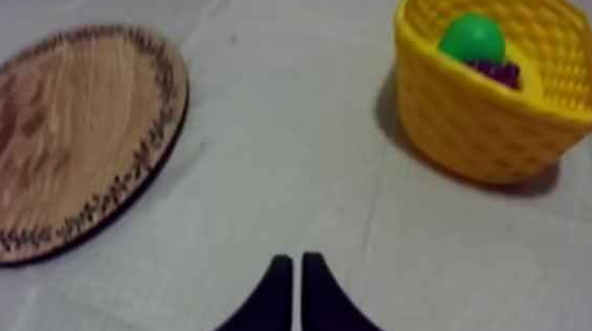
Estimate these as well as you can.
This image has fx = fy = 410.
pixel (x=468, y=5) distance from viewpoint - 37 centimetres
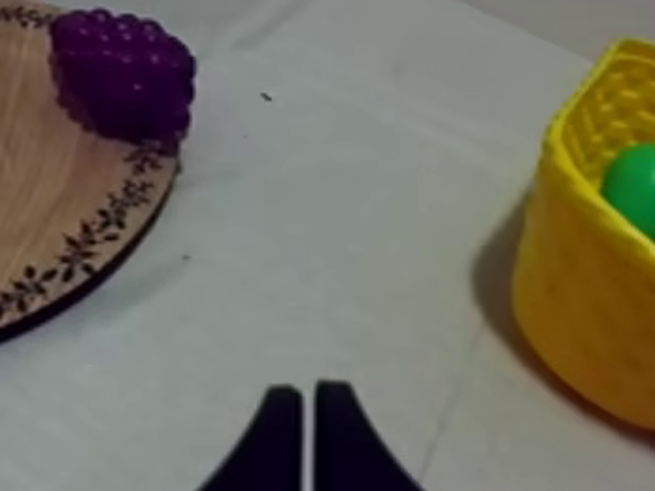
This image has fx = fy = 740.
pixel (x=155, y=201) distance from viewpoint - 36 centimetres
